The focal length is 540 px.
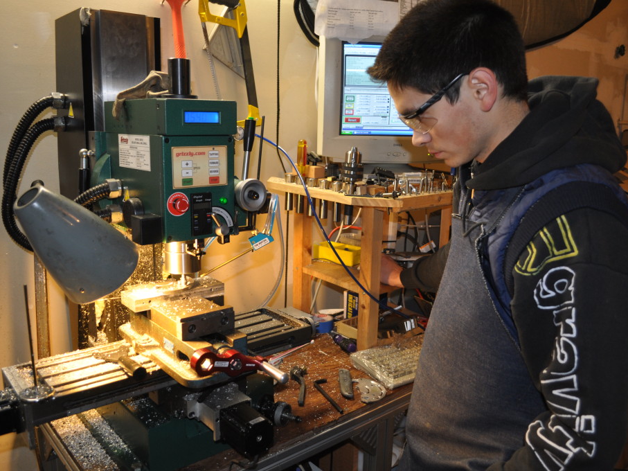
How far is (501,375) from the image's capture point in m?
0.99

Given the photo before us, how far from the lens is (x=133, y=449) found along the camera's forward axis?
3.86ft

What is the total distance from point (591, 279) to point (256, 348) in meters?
0.76

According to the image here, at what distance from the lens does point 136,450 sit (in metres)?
1.16

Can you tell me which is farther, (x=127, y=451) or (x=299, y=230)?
(x=299, y=230)

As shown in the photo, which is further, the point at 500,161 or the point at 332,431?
the point at 332,431

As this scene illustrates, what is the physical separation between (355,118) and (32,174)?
103 centimetres

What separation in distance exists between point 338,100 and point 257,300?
818 mm

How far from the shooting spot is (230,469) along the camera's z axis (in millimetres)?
1151

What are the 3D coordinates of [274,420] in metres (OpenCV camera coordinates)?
(-0.09, 0.44, 1.27)

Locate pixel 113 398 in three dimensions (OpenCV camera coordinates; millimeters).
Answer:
(-400, 325, 1084)

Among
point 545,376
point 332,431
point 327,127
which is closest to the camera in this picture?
point 545,376

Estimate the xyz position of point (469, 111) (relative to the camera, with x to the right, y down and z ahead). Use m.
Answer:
(0.29, -0.23, 0.98)

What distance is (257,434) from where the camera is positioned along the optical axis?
1.06m

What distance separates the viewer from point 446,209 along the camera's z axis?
6.31 feet

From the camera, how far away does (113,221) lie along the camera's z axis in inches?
44.8

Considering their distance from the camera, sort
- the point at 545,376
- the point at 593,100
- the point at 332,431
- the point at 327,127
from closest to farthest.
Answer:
the point at 545,376, the point at 593,100, the point at 332,431, the point at 327,127

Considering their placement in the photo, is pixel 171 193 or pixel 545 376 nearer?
pixel 545 376

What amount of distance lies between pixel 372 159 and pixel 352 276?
47 centimetres

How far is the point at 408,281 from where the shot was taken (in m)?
1.63

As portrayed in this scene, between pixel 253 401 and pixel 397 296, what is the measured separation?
1.06 m

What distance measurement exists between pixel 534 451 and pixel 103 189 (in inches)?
37.6

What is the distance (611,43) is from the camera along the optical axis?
327 centimetres
